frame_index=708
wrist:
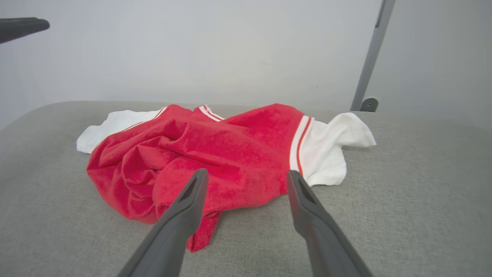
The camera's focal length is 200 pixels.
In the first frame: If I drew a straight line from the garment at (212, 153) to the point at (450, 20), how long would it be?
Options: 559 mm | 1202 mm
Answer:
559 mm
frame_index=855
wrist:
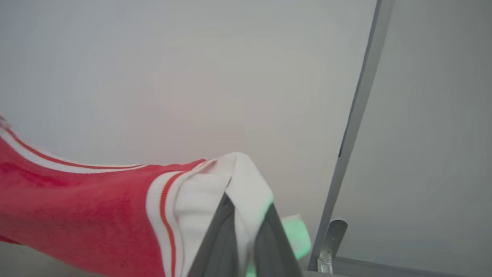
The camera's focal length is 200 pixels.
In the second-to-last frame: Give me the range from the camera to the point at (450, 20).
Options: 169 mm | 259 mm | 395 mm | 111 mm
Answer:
395 mm
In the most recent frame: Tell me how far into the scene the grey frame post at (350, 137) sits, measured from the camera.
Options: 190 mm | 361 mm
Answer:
361 mm
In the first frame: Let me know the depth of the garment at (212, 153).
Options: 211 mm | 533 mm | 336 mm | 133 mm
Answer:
211 mm
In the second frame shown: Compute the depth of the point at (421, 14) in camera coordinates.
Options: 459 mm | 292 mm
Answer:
292 mm
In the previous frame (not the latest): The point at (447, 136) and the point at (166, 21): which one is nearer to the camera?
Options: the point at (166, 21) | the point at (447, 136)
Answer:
the point at (447, 136)
